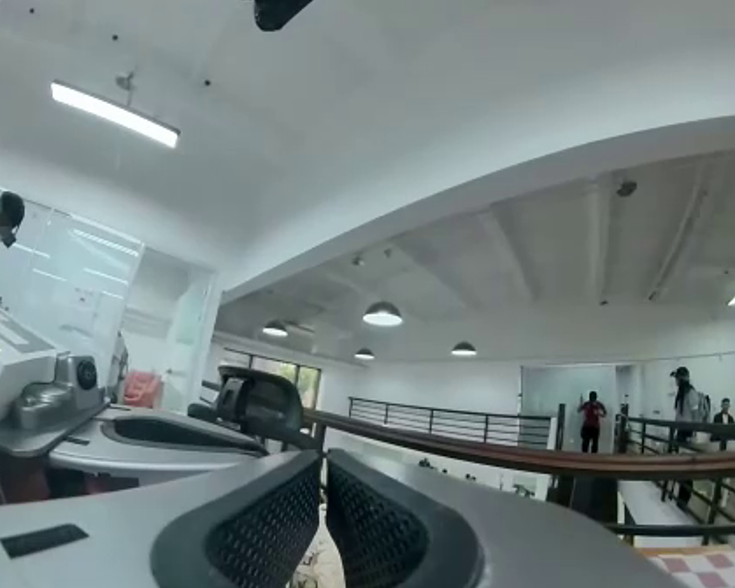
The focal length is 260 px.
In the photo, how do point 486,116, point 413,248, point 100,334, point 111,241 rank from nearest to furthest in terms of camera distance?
1. point 486,116
2. point 100,334
3. point 111,241
4. point 413,248

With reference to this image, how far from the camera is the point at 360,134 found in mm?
2325

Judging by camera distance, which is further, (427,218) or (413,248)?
(413,248)

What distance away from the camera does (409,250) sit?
4.617 m

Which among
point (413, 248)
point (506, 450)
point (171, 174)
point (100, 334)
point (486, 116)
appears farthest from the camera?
point (413, 248)

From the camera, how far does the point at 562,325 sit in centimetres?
571.2

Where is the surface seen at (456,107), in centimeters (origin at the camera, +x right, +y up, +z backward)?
(62.8, 124.1, -159.4)

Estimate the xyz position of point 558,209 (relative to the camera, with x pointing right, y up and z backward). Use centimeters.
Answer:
(271.9, 120.9, -338.5)

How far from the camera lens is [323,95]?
243.6cm

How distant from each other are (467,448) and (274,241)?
8.329 ft

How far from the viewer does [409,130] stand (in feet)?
6.022

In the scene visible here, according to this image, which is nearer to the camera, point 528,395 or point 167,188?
point 167,188

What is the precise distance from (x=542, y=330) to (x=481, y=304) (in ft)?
5.347

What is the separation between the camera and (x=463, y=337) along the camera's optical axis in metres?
6.841

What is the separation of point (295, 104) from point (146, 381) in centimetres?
477.3

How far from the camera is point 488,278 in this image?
525.0 cm

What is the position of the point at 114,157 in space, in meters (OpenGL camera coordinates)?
(-3.208, 1.925, -2.354)

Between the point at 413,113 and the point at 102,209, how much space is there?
373.3cm

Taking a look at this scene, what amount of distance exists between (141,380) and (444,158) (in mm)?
5212

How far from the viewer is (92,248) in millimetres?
2205

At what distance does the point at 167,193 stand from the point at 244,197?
1.127 meters

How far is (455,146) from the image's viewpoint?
1.482 meters

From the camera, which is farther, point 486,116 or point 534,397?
point 534,397
